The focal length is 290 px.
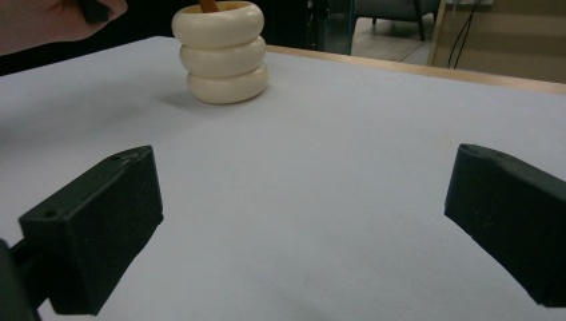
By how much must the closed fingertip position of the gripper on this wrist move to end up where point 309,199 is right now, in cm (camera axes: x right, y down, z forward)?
(1.0, 2.2, 9.7)

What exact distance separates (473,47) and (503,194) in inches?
60.17

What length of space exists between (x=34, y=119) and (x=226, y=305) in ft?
1.19

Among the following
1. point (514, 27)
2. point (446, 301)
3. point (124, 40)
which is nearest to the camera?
point (446, 301)

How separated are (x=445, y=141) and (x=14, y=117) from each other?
19.38 inches

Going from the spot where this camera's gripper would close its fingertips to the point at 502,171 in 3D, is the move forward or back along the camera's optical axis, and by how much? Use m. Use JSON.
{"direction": "back", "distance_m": 0.040}

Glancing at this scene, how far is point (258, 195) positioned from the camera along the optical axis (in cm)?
21.7

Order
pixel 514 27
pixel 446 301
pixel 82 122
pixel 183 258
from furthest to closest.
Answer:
pixel 514 27, pixel 82 122, pixel 183 258, pixel 446 301

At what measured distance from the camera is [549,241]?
63mm

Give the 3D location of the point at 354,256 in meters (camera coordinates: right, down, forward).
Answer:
(0.042, 0.056, 0.169)

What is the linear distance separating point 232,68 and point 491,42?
1.37 m

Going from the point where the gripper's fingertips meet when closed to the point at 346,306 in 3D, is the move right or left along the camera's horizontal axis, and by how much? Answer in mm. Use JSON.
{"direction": "right", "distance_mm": 23}

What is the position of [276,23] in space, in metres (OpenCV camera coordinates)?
(-0.028, -0.688, 1.455)

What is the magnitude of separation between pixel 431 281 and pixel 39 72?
647 millimetres

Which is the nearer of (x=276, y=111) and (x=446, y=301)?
(x=446, y=301)

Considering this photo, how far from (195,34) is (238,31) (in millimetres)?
44

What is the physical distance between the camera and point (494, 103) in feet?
1.01

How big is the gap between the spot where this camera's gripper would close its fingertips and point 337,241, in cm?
8.3

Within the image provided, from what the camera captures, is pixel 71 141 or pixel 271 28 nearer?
pixel 71 141

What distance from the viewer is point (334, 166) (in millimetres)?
239

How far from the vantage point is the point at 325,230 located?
185 mm

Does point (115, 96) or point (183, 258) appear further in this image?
point (115, 96)

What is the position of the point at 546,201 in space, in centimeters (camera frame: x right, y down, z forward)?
(5.7, 0.9, 6.3)

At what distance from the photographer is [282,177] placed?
233mm

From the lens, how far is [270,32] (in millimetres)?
1463

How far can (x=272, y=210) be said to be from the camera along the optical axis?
0.667ft

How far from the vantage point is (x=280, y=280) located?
0.16m
